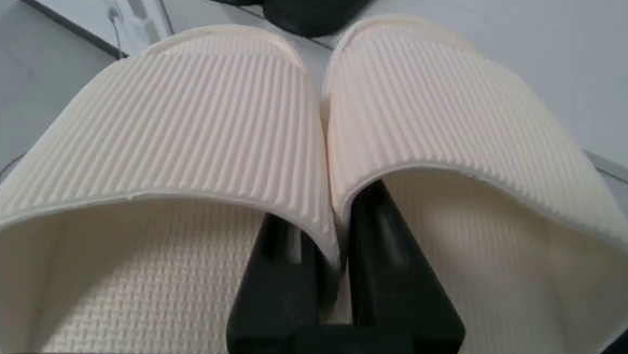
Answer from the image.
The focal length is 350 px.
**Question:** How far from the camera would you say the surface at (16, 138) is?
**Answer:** The camera is 1.273 m from the surface at (16, 138).

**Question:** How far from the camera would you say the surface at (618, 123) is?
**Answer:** The camera is 0.307 m from the surface at (618, 123).

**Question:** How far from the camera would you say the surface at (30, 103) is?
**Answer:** The camera is 1.338 m from the surface at (30, 103).

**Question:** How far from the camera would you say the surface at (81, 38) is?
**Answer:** The camera is 1.475 m from the surface at (81, 38).

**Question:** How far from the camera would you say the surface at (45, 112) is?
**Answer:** The camera is 1.316 m from the surface at (45, 112).

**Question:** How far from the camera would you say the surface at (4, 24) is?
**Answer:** The camera is 1.521 m from the surface at (4, 24).

